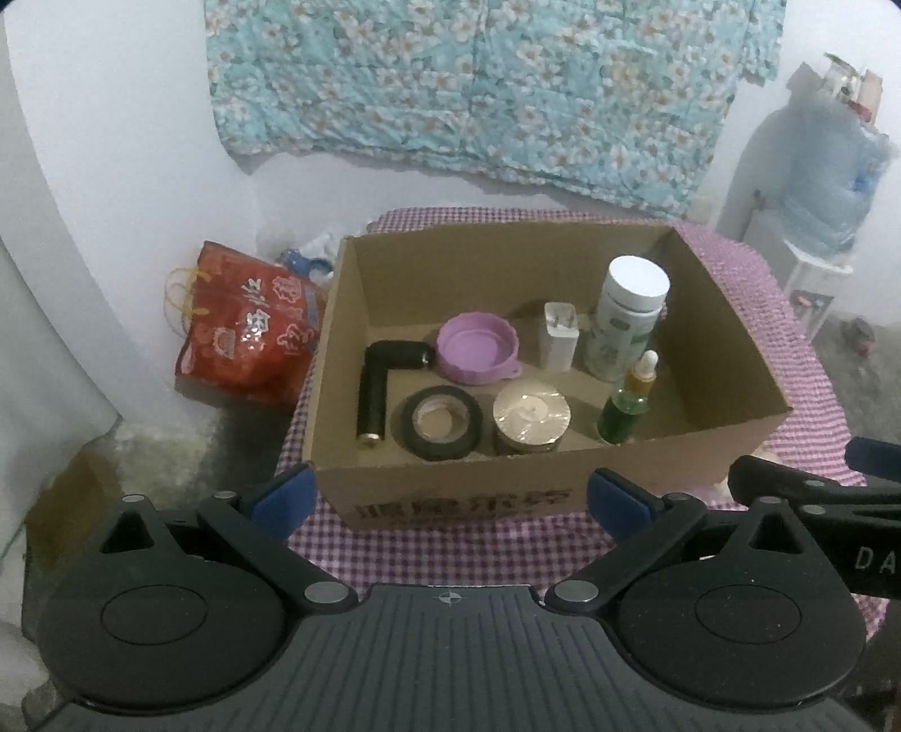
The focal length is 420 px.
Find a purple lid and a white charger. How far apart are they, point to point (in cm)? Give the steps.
Purple lid: at (477, 348), depth ≈ 37.1 cm
White charger: at (559, 344), depth ≈ 33.9 cm
Difference across the image ≈ 6.5 cm
Depth difference = 37.1 - 33.9 = 3.2 cm
Straight-line distance = sqrt(difference across the image^2 + depth difference^2) = sqrt(6.5^2 + 3.2^2) = 7.2 cm
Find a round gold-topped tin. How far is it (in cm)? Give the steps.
Position in the image: (531, 417)
Edge pixels: (493, 415), (570, 415)
Span in the image = 570 - 493 = 77 px
Physical span ≈ 5.7 cm
Distance = focal length * physical span / span in the image = 420 * 5.7 / 77 = 31.1 cm
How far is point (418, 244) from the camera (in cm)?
33.6
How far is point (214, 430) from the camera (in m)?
0.831
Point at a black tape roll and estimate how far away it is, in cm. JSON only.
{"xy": [442, 423], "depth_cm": 33.5}
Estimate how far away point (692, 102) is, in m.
0.687
